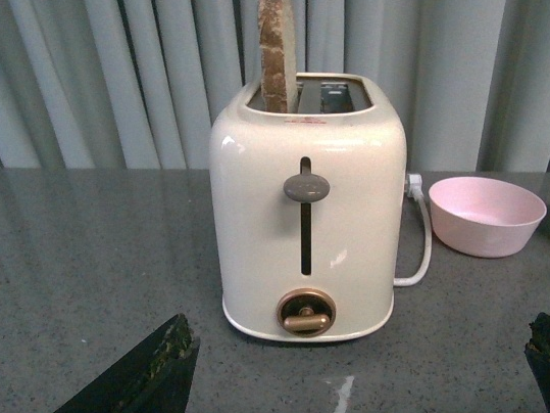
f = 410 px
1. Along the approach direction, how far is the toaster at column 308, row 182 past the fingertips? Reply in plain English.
Roughly 117 mm.
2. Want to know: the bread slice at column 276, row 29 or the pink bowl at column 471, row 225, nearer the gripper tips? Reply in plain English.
The answer is the bread slice.
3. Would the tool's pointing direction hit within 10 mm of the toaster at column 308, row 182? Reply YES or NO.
NO
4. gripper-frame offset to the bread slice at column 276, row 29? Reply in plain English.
The gripper should go 38 mm to the left, 50 mm up and 225 mm forward.
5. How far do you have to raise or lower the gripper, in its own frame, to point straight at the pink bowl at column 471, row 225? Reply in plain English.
The TCP, moving up or down in the tool frame to center on the pink bowl at column 471, row 225, needs to go 119 mm down.
